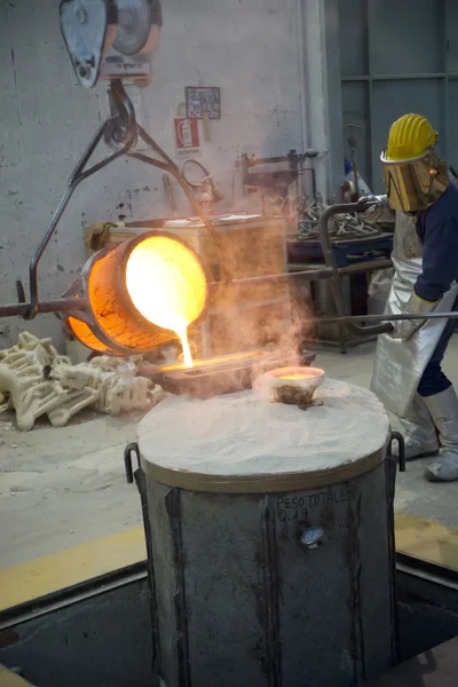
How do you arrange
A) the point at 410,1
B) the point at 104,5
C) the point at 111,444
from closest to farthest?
1. the point at 104,5
2. the point at 111,444
3. the point at 410,1

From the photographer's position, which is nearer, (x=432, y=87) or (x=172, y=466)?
(x=172, y=466)

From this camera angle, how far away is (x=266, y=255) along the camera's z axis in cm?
577

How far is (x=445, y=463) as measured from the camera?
146 inches

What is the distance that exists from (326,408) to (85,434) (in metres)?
2.77

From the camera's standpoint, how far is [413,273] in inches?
150

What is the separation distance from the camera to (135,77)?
5.70ft

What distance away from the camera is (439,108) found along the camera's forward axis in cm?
912

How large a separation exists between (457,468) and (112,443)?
5.86 ft

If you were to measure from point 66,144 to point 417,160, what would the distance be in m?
3.46

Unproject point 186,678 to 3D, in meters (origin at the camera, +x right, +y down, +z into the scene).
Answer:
(-0.10, 0.75, 1.89)

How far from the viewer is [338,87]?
7438 mm

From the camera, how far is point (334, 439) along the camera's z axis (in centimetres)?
187

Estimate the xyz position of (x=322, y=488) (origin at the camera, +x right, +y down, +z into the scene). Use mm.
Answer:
(195, 303, 1767)

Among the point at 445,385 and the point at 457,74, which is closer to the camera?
the point at 445,385

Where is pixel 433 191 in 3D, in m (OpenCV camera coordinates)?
(0.82, -0.61, 3.38)

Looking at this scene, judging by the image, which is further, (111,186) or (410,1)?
(410,1)

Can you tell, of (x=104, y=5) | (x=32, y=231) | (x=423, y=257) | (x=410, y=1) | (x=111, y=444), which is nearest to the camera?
(x=104, y=5)

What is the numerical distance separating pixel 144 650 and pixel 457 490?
5.65 ft

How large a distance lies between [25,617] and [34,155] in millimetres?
4422

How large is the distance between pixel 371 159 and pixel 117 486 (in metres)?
5.70

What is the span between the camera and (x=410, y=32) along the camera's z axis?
28.8 feet

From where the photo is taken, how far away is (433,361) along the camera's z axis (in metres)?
3.67
